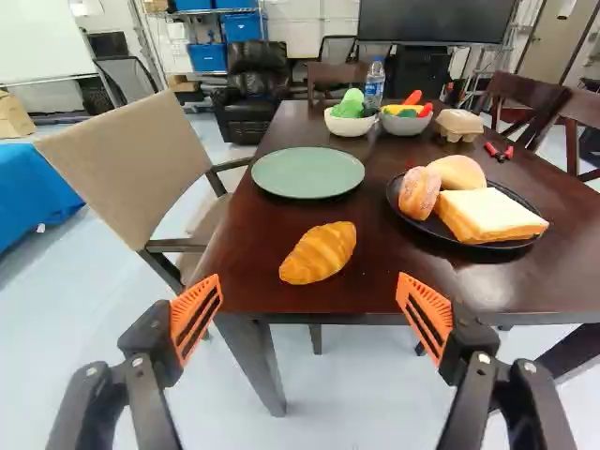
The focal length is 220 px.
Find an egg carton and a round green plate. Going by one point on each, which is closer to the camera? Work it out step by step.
Egg carton: at (459, 126), depth ≈ 65.3 cm
Round green plate: at (308, 172), depth ≈ 51.9 cm
Comparison: 51.9 < 65.3
Closer: round green plate
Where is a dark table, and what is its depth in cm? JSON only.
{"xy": [374, 267], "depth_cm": 31.6}
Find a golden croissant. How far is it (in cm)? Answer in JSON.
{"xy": [320, 254], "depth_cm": 28.6}
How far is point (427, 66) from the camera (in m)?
2.701
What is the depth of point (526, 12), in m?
3.015
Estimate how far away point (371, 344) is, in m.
0.919
